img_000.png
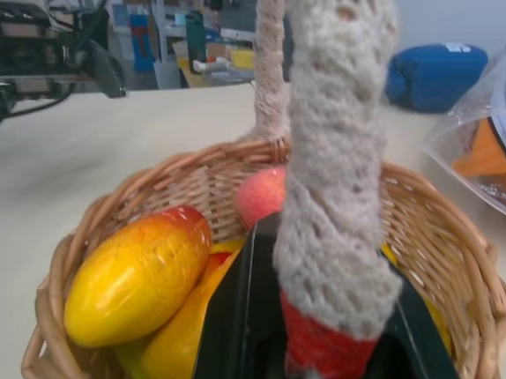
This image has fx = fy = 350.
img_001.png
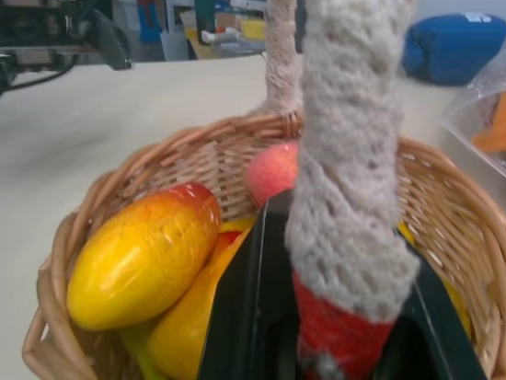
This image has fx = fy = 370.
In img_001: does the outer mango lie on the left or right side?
left

